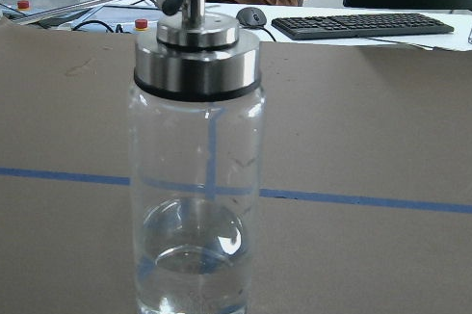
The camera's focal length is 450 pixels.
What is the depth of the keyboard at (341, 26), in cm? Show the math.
Real size ≈ 42.4 cm
Endpoints: (278, 29), (441, 22)
Size in the image = √((441 − 278)² + (29 − 22)²) = 163 px
Depth = focal length × real size ÷ size in the image = 450 × 42.4 ÷ 163 = 117.1 cm
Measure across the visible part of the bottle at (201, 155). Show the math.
Real size ≈ 5.5 cm
Endpoints: (130, 155), (260, 155)
Size in the image = 260 − 130 = 130 px
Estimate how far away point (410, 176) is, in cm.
38.6
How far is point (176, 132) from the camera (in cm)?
16.9
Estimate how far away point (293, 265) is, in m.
0.292
